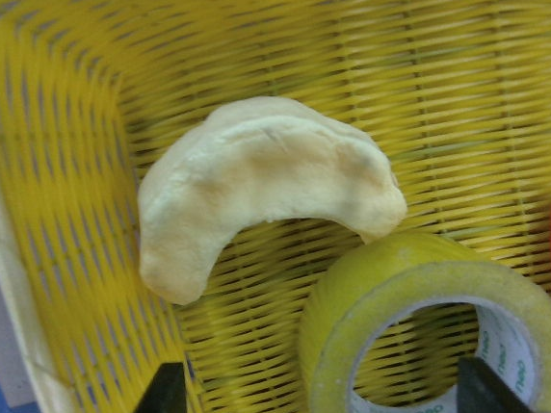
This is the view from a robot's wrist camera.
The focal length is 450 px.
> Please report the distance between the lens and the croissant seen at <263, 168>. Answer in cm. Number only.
17.4
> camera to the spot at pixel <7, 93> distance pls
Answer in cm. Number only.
15.9
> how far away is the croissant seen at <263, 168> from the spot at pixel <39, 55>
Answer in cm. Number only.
9.5
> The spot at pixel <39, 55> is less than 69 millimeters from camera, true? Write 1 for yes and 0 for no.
0
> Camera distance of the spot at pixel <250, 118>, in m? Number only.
0.167
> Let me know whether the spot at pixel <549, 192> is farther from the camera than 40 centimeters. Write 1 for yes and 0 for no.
0
